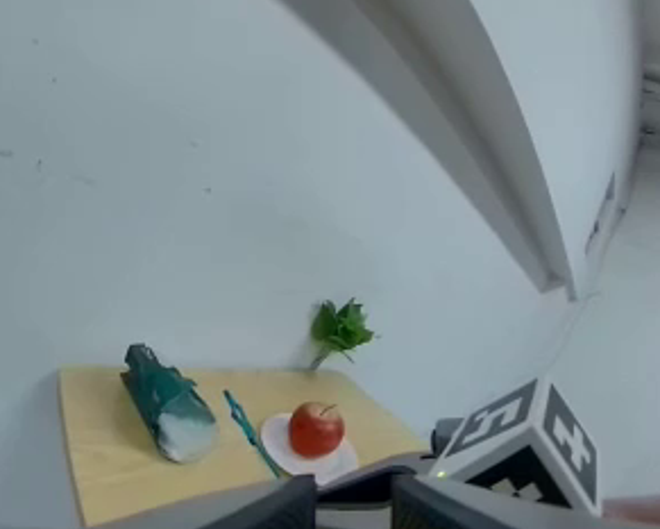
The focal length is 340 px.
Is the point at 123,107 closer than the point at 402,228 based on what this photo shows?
Yes

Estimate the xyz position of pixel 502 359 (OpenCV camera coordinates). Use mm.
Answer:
(1074, 580, 1916)

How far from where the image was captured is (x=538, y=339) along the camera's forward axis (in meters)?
2.31

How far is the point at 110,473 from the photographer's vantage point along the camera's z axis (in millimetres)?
292

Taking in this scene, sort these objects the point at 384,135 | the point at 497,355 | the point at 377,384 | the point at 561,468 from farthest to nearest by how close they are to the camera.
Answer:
the point at 497,355, the point at 377,384, the point at 384,135, the point at 561,468

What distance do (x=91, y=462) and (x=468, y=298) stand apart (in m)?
1.24

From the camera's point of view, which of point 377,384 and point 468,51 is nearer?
point 468,51

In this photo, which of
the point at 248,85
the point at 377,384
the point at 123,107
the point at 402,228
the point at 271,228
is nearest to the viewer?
the point at 123,107

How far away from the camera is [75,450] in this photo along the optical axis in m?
0.30

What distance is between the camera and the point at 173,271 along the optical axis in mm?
507

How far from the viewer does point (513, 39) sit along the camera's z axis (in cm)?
59.2

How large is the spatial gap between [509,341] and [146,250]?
200.8 centimetres

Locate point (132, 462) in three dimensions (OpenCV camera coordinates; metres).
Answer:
(-0.227, 0.215, 0.321)

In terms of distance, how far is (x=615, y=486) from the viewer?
5.456ft

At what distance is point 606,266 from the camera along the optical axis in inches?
89.62

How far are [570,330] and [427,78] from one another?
8.193 feet

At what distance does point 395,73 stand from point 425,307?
67.4cm

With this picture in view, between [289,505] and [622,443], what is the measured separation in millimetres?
2946

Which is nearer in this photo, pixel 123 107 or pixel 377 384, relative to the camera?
pixel 123 107

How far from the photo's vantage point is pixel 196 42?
0.42 metres

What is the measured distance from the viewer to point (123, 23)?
13.98 inches

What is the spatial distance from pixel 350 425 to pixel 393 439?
95 mm

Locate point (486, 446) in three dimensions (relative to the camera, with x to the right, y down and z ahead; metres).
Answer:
(0.072, 0.083, 0.134)
